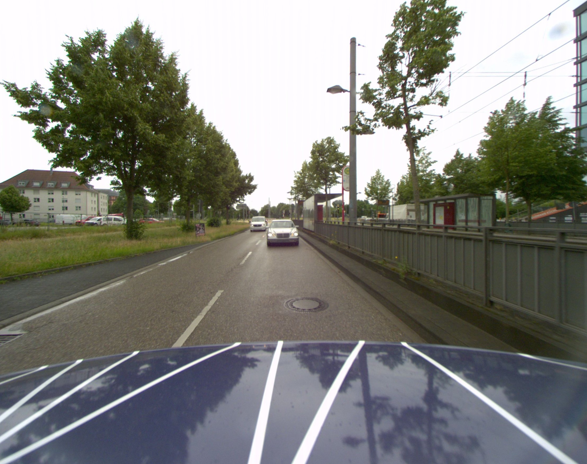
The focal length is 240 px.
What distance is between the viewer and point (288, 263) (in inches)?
342

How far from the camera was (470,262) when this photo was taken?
10.5 ft

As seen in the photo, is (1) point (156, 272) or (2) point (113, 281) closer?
(2) point (113, 281)

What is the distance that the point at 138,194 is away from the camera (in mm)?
18330

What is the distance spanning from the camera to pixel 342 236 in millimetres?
9351

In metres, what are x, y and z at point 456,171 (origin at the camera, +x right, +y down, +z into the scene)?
(22.48, -8.43, 34.24)

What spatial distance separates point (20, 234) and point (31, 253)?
12408mm

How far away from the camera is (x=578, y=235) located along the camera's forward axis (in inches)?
504

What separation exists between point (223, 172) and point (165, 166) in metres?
7.58

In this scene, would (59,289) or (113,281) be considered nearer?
(59,289)

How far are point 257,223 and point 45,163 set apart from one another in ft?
65.0

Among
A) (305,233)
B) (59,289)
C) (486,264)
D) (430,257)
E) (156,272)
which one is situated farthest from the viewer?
(305,233)

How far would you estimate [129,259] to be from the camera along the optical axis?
9.25 metres

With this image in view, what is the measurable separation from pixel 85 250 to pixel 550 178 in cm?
3733

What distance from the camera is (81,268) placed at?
7372 mm

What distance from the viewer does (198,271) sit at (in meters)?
7.67

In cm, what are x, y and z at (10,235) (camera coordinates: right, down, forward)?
(-1929, 23, 1533)

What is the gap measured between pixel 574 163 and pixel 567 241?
57.8ft

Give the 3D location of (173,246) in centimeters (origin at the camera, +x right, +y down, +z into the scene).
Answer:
(-677, 80, 1313)

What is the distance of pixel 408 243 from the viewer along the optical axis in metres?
4.68

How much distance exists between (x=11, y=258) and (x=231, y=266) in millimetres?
7248

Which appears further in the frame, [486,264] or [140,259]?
[140,259]

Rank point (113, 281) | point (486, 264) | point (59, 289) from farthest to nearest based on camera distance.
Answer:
point (113, 281) > point (59, 289) > point (486, 264)
